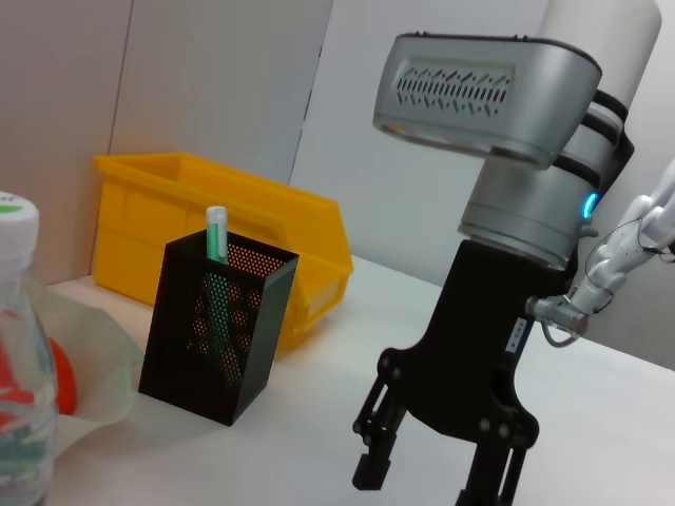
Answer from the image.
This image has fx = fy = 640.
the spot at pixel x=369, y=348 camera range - 62.9 centimetres
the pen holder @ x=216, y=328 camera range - 42.2 centimetres
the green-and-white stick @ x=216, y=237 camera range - 46.3 centimetres
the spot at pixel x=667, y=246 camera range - 184.2 centimetres
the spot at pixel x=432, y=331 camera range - 30.9 centimetres
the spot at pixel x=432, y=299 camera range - 83.1 centimetres
